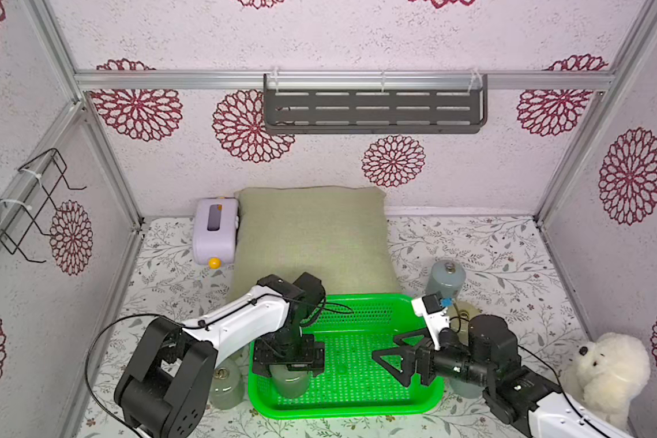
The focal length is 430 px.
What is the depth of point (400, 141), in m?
1.111
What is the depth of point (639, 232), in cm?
91.8
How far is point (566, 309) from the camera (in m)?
1.044
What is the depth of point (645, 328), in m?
0.897
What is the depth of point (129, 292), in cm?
109.8
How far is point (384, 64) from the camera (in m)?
0.949
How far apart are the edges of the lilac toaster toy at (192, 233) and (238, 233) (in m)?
0.116
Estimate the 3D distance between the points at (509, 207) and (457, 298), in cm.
38.7
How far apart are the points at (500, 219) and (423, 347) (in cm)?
71.1
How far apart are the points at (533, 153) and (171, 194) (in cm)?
99.5
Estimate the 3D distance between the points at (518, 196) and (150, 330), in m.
1.105
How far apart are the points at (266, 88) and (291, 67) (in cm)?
7.4
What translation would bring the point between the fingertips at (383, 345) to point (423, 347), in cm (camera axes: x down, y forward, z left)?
-1.5, -9.0, -5.1
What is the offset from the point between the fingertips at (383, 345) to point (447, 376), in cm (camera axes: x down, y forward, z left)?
3.4, -7.8, -9.4
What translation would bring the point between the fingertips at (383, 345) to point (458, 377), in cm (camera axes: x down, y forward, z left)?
3.3, -9.0, -10.8
